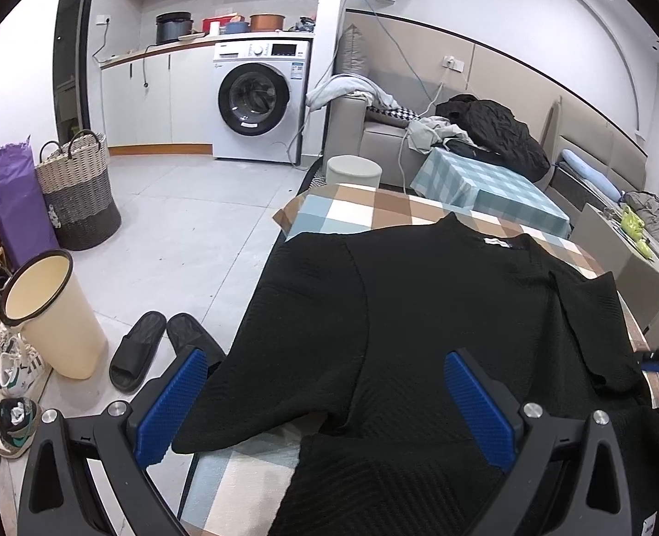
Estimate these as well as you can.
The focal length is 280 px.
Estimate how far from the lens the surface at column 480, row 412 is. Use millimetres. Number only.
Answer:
79
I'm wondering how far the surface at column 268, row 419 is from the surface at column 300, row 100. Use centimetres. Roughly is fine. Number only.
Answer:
202
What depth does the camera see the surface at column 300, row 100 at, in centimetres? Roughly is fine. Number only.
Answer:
174
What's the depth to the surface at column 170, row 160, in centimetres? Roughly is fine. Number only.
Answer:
207
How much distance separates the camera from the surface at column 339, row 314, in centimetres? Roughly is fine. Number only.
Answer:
29
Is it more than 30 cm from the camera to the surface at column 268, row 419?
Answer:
Nope
